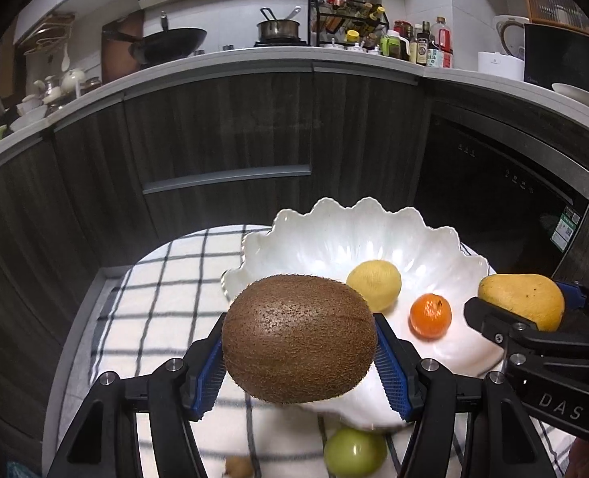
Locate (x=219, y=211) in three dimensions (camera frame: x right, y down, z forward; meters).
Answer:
(-0.261, -0.097, 0.830)

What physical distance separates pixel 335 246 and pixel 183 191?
637 millimetres

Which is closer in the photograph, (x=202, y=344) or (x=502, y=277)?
(x=202, y=344)

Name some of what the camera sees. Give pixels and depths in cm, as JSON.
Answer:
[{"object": "kiwi", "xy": [299, 338], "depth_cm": 7.3}, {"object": "green fruit", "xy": [355, 452], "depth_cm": 11.5}, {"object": "white scalloped bowl", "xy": [345, 229], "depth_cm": 33.1}, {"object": "checked cloth", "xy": [168, 286], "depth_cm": 29.8}, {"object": "tangerine", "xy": [431, 316], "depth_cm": 20.9}]

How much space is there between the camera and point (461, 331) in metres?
0.206

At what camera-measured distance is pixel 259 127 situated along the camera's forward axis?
2.258 feet

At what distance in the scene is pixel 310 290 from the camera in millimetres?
87

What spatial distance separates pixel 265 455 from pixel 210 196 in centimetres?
76.6

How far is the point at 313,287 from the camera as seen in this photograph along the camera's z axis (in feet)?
0.293

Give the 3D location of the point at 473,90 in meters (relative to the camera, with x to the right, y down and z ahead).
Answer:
(0.470, -0.408, 0.436)

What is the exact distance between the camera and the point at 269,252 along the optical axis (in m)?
0.283

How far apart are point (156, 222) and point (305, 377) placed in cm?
91.3

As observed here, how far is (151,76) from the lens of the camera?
507 millimetres

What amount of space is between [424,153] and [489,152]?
1.001 ft

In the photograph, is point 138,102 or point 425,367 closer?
point 425,367

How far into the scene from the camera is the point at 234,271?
23.2 cm

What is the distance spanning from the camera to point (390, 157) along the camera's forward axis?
78.6 cm
